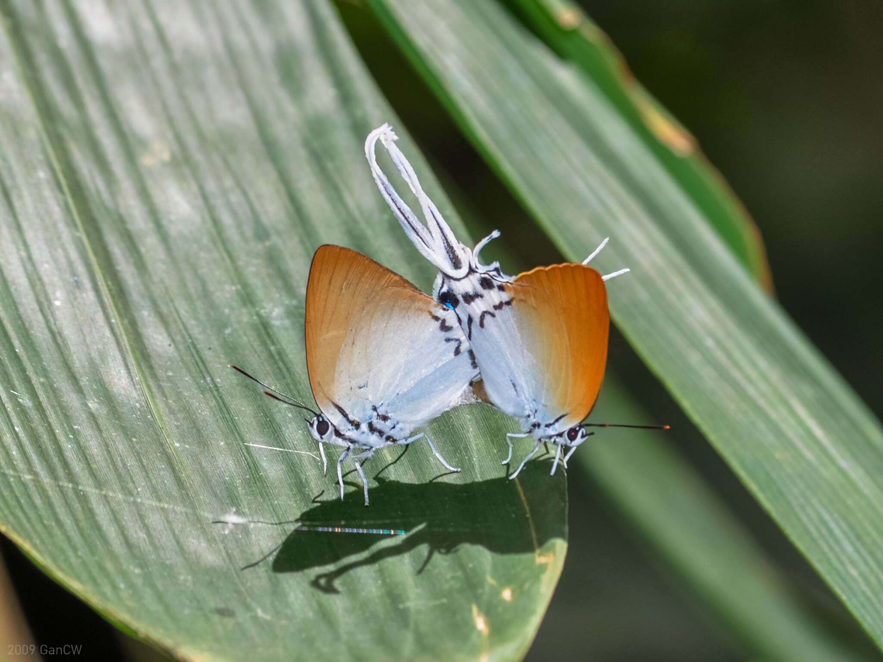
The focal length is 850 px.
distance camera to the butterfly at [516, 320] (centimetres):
9.8
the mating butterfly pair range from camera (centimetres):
10.3
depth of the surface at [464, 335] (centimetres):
10.2
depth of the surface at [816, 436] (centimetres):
10.9
